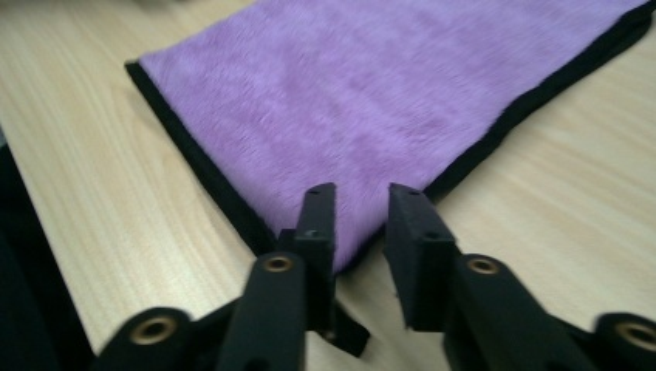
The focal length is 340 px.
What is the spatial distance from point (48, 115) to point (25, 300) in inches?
5.12

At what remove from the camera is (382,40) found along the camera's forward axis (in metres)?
0.213

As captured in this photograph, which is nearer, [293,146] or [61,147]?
[293,146]

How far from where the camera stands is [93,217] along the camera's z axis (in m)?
0.171

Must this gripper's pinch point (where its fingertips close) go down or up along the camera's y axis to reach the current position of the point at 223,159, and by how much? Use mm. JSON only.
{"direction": "up", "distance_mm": 20}

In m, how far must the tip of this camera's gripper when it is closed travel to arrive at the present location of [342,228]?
0.028

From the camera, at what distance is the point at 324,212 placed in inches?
3.41

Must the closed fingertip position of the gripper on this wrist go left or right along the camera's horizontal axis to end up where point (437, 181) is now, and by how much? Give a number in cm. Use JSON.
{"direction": "right", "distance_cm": 4.2}

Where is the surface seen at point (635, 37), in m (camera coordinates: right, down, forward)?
(0.190, -0.091, 0.207)

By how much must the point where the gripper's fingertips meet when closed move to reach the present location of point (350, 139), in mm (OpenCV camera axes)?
(3, -30, 63)

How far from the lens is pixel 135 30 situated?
10.51 inches

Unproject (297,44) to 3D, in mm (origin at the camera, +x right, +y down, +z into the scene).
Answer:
(-19, -92, 218)

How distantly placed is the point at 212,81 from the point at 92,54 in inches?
4.71

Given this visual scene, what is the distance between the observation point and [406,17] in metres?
0.226

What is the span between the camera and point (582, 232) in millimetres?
146

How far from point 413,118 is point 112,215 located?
0.538ft

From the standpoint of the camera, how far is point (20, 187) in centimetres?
18.7

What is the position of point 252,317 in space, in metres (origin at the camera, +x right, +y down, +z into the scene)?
(-0.012, 0.022, 0.055)

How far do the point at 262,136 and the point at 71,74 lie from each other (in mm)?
169

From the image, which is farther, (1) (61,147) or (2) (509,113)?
(1) (61,147)

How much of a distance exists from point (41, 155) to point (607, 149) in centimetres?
31.3

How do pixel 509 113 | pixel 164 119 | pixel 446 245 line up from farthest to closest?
pixel 164 119 → pixel 509 113 → pixel 446 245

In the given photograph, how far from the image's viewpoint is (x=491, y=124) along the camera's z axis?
0.567 ft

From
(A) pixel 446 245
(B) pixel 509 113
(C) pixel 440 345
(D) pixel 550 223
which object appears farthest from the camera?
(B) pixel 509 113

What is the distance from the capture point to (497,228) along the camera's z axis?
15.1cm

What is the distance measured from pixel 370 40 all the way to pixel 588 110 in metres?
0.130

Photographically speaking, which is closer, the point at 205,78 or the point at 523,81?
the point at 523,81
